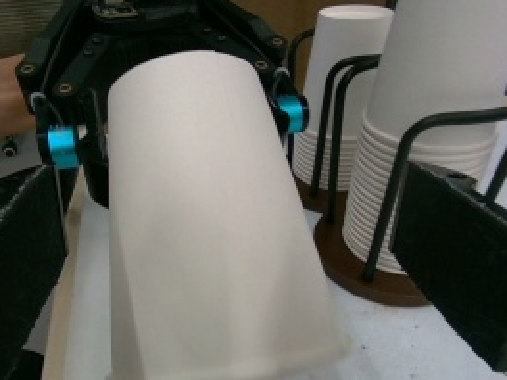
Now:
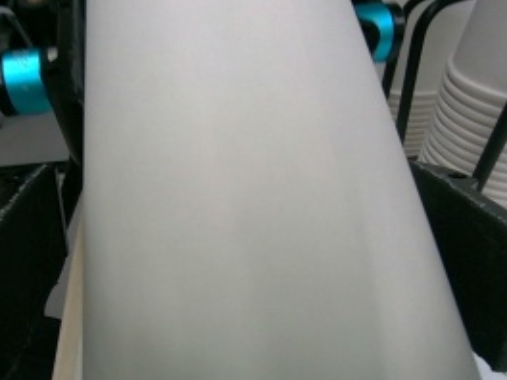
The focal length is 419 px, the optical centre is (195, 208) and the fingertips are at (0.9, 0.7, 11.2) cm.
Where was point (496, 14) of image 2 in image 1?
[389, 82]
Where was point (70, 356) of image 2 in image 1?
[56, 366]
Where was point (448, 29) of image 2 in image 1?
[361, 90]
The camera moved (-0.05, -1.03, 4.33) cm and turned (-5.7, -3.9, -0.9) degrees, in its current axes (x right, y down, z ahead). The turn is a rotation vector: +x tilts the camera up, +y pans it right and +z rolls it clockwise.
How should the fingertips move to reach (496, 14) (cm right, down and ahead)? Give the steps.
In image 1: (389, 82)
Lens distortion: small
Corrected for the turn = (389, 82) rotated by (5.7, 3.9, 0.9) degrees = (435, 33)
Parallax in x = 435 - 496 = -61 px
Pixels from centre = 435 - 195 = 240 px
Depth = (focal length · move right - pixels from centre · move ahead) / parallax = (419 · (-0.05) - 240 · 4.33) / (-61) = (-20.95 - 1039.2) / (-61) = -1060.15 / (-61) = 17.4 cm
Right of the camera ≈ 12.6 cm
Down from the camera ≈ -8.2 cm
From the fingertips = (right, down, depth) - fingertips = (12.6, -8.2, 17.4) - (0.9, 0.7, 11.2) = (11.7, -8.9, 6.2) cm
Between the fingers? no
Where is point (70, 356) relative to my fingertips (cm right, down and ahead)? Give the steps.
In image 1: (56, 366)
Lens distortion: small
Corrected for the turn = (56, 366) rotated by (5.7, 3.9, 0.9) degrees = (89, 316)
Parallax in y = 316 - 356 = -40 px
Pixels from centre = 316 - 208 = 108 px
Depth = (focal length · move down - pixels from centre · move ahead) / parallax = (419 · (-1.03) - 108 · 4.33) / (-40) = (-431.57 - 467.64) / (-40) = -899.21 / (-40) = 22.5 cm
Right of the camera = (x - centre x) · depth / focal length = (70 - 195) · 22.5 / 419 = -6.7 cm
Down from the camera = (y - centre y) · depth / focal length = (356 - 208) · 22.5 / 419 = 7.9 cm
From the fingertips = (right, down, depth) - fingertips = (-6.7, 7.9, 22.5) - (0.9, 0.7, 11.2) = (-7.6, 7.2, 11.3) cm
Between the fingers? no
